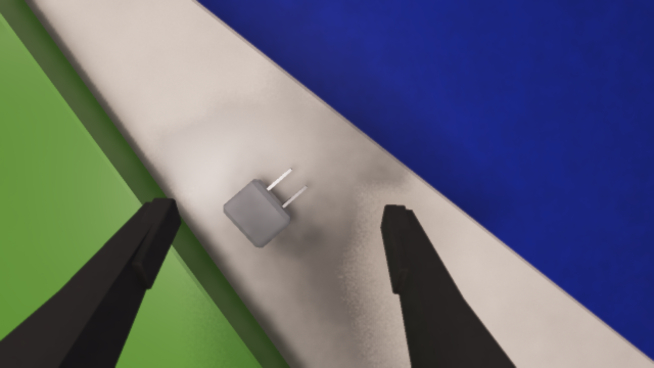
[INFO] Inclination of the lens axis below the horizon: 82 degrees
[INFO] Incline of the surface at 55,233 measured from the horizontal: 0 degrees
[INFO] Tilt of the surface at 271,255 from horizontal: 0 degrees
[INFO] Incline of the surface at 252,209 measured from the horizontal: 0 degrees
